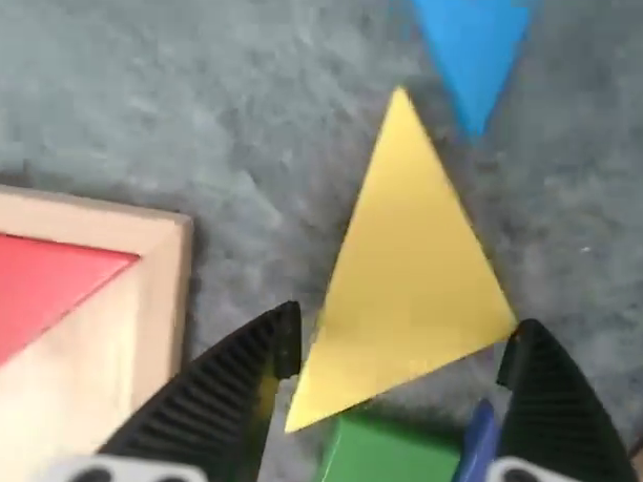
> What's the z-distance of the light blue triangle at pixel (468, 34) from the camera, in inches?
The camera is 4.5 inches from the light blue triangle at pixel (468, 34).
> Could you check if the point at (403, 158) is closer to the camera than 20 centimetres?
yes
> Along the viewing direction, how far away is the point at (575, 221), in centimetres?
I'd say 12.7 centimetres.
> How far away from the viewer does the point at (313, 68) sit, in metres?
Looks like 0.126 metres.
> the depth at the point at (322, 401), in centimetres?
About 13.5 centimetres from the camera.
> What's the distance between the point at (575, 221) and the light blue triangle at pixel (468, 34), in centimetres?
5.7 centimetres
